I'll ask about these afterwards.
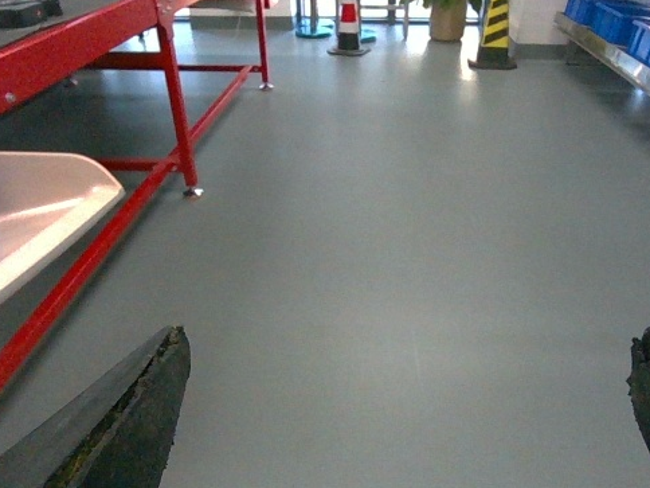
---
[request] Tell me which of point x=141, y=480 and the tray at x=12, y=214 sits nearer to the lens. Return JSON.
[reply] {"answer": "point x=141, y=480"}
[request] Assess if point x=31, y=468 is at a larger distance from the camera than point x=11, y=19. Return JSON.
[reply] {"answer": false}
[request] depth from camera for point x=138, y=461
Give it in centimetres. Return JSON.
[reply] {"answer_cm": 8.5}
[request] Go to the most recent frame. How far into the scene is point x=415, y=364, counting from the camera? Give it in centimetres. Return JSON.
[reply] {"answer_cm": 143.0}
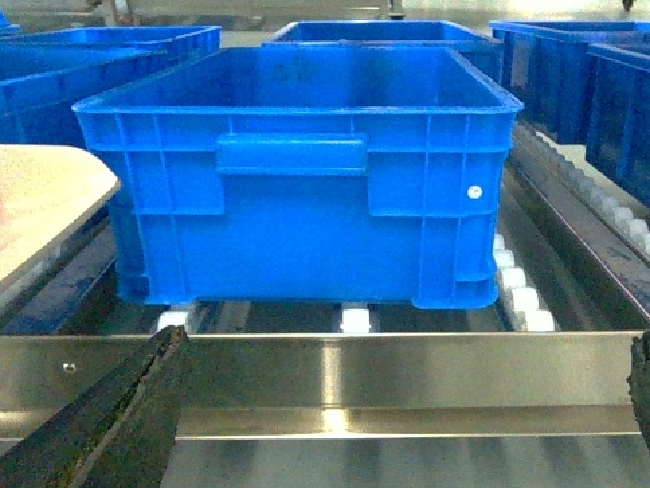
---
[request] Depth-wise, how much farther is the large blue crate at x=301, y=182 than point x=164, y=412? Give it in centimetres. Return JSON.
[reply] {"answer_cm": 30.0}
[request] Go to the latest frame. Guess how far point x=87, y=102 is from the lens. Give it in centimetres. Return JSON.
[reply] {"answer_cm": 40.0}
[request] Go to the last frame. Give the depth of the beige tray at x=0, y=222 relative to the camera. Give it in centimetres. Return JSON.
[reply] {"answer_cm": 36.0}
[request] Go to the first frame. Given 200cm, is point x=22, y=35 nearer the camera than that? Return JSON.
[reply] {"answer": true}
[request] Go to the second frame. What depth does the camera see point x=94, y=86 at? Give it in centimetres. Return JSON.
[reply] {"answer_cm": 62.7}
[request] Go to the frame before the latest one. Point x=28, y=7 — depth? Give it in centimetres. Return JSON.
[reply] {"answer_cm": 131.4}
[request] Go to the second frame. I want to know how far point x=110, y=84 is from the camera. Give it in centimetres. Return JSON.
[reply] {"answer_cm": 65.8}
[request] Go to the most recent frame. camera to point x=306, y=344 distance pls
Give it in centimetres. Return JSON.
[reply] {"answer_cm": 37.7}
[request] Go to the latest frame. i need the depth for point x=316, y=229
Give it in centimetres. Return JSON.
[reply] {"answer_cm": 40.9}
